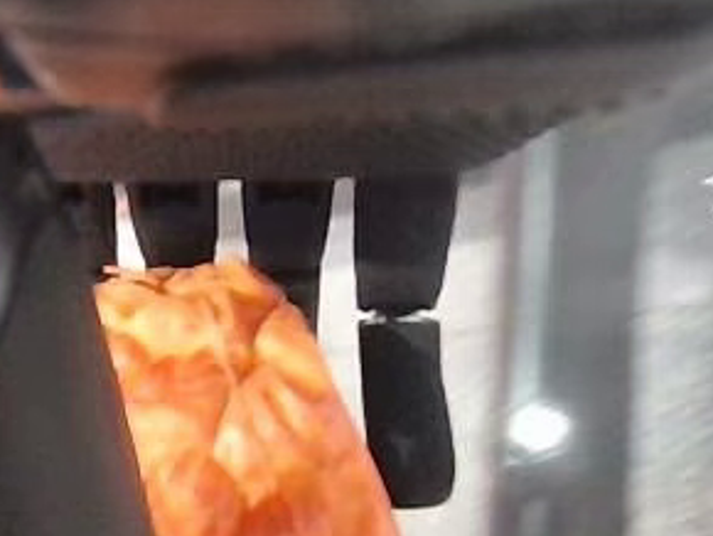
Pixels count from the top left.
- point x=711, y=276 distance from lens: 29.0 centimeters
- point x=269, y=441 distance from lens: 10.3 centimeters
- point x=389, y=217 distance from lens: 13.4 centimeters
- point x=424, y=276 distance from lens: 14.3 centimeters
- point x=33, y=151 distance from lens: 5.6 centimeters
